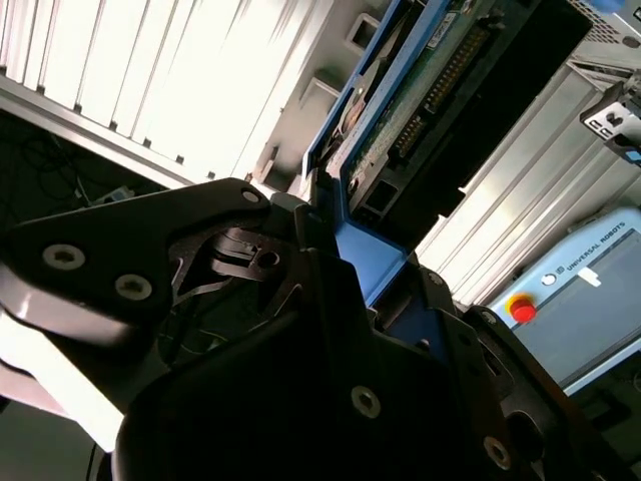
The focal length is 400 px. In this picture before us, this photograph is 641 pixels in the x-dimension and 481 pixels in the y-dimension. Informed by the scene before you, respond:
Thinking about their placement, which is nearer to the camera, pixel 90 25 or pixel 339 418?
pixel 339 418

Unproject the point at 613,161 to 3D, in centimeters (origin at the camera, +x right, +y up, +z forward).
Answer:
(34.5, 9.0, 46.0)

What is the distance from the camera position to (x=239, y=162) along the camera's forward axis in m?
0.464

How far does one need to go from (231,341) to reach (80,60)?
0.456 meters

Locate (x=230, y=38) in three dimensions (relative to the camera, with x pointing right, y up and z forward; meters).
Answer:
(-0.090, 0.202, 0.398)

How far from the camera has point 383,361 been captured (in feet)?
0.276

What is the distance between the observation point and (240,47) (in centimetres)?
40.3

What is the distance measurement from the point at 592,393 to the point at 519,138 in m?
1.975

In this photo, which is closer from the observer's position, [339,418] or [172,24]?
[339,418]

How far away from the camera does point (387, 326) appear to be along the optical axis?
5.00 inches

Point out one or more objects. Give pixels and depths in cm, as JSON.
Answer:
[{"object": "disk", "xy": [422, 90], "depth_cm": 11.8}]

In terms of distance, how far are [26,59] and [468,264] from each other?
0.566 m

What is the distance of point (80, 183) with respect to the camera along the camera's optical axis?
1.366 meters

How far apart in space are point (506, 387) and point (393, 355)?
43 millimetres

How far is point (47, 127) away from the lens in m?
0.441

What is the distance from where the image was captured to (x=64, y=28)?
39.5 centimetres

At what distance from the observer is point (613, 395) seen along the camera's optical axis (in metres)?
1.860

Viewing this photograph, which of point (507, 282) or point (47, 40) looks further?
point (507, 282)
